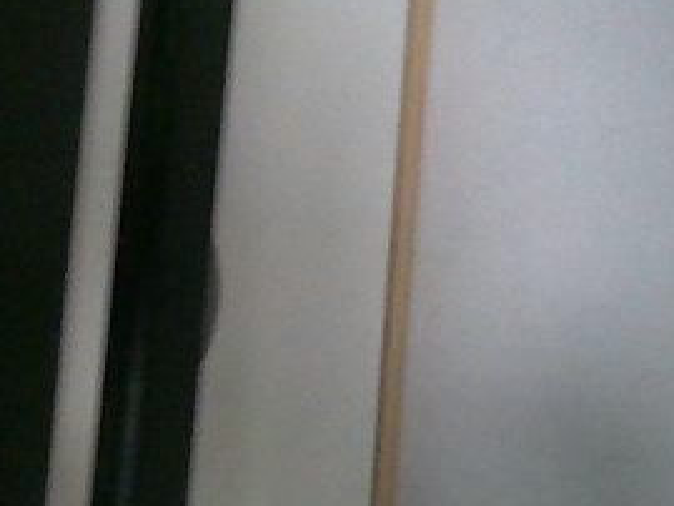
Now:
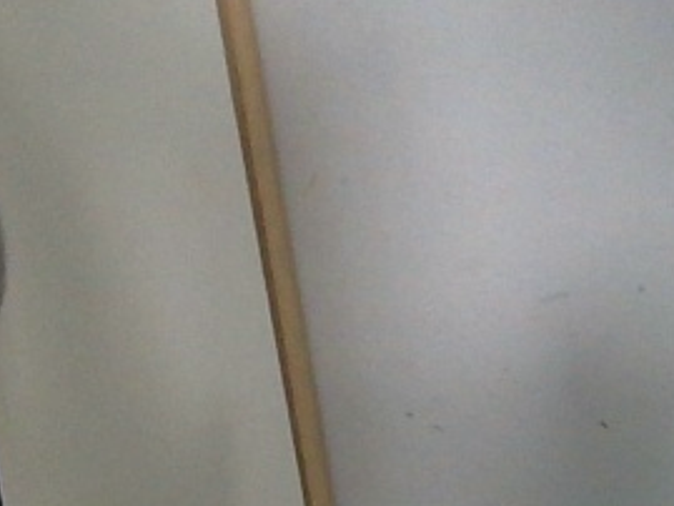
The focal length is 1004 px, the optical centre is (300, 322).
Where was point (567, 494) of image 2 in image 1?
out of view
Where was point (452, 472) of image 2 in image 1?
out of view
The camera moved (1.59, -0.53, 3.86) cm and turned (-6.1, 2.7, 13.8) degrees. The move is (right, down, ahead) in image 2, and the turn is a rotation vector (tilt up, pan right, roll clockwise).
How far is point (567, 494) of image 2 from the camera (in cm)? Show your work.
In image 1: out of view, so can't triangulate
Depth ≈ 21.8 cm
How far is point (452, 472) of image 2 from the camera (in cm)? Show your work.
In image 1: out of view, so can't triangulate
Depth ≈ 23.1 cm
